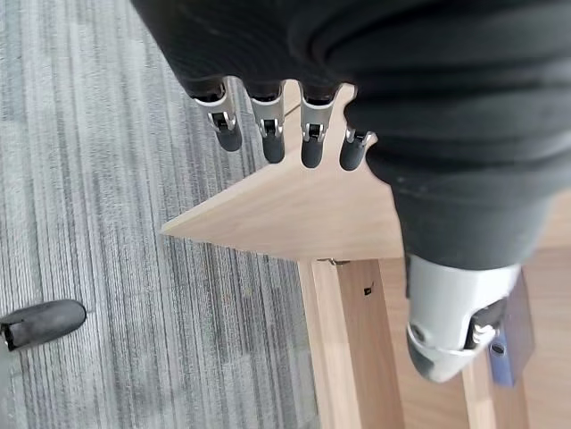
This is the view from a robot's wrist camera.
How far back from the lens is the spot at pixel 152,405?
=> 55.3 centimeters
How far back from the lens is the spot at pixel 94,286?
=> 51.8 centimeters
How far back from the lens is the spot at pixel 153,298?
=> 57.6 centimeters
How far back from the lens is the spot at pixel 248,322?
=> 71.2 centimeters
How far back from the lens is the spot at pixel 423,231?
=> 6.1 centimeters
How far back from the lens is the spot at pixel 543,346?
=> 67.6 centimeters
